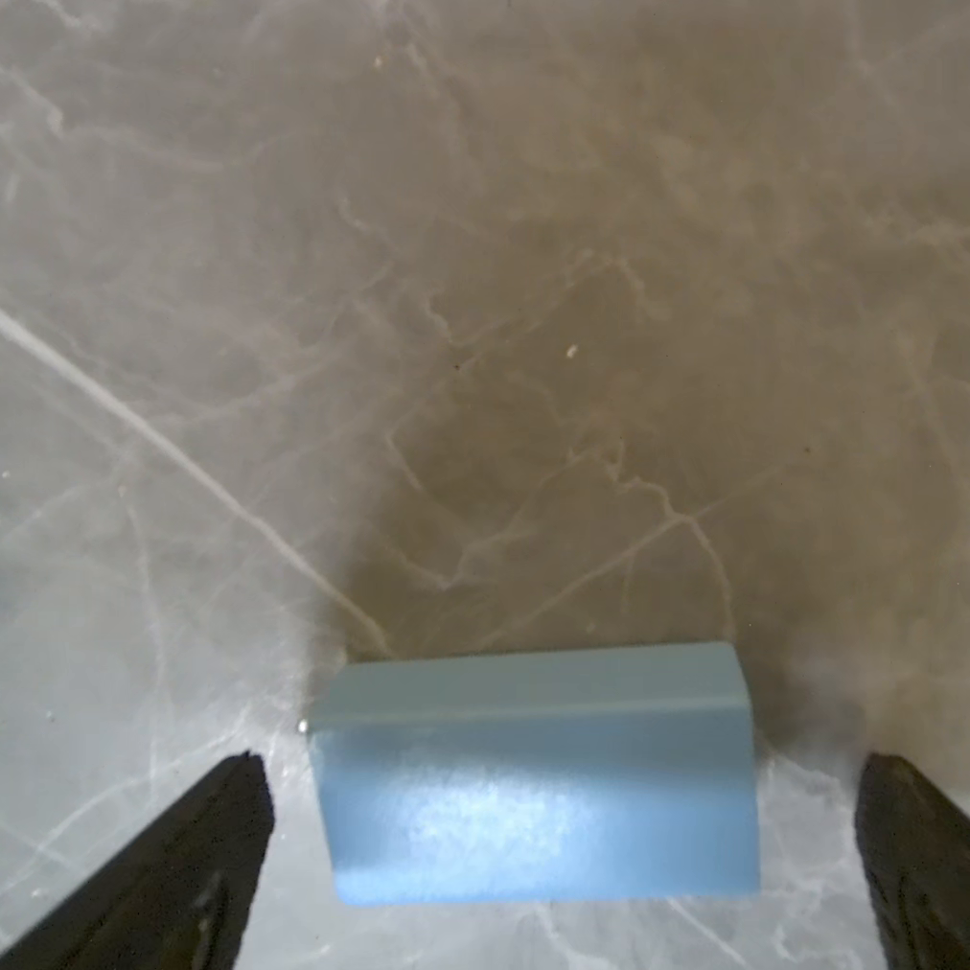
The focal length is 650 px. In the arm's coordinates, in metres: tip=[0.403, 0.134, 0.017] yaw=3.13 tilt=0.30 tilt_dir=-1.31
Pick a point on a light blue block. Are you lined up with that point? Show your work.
Light blue block: pixel (513, 776)
Spot straight below the gripper: (552, 793)
Gap right in the image ≈ -0.005 m
Gap up in the image ≈ 0.006 m
Image right, in the arm's axes = (cos(yaw), sin(yaw)) = (cos(3.13), sin(3.13)) = (-1.000, 0.012)
Image up, in the arm's axes = (-sin(yaw), cos(yaw)) = (-0.012, -1.000)
Move = gap right * image right + gap up * image up = -0.005 * (-1.000, 0.012) + 0.006 * (-0.012, -1.000) = (0.005, -0.006) m
Goal = tip + move = (0.403, 0.134) + (0.005, -0.006) = (0.408, 0.128) m
Distance to move = sqrt(0.005^2 + (-0.006)^2) = 0.008 m
Lined up (within 0.02 m)? 0.008 < 0.02, so yes
